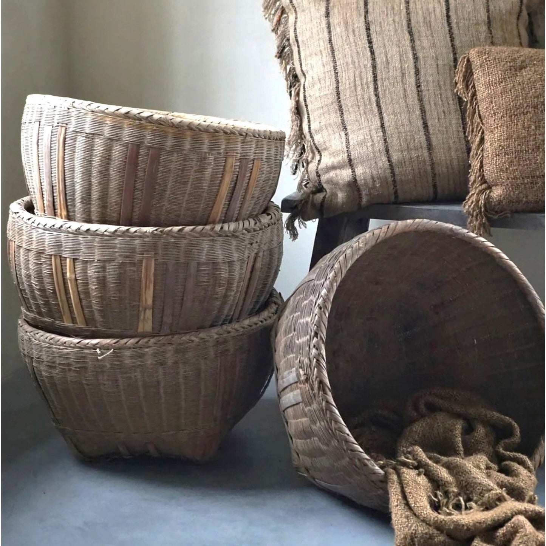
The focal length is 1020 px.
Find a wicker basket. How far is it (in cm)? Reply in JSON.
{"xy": [141, 274], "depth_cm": 159.2}
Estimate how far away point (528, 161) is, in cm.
172.4
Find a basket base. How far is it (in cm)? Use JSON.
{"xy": [144, 444], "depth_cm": 171.2}
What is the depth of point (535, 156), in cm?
172.2
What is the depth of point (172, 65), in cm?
227.0
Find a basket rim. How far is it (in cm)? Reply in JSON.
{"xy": [147, 230], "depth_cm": 157.7}
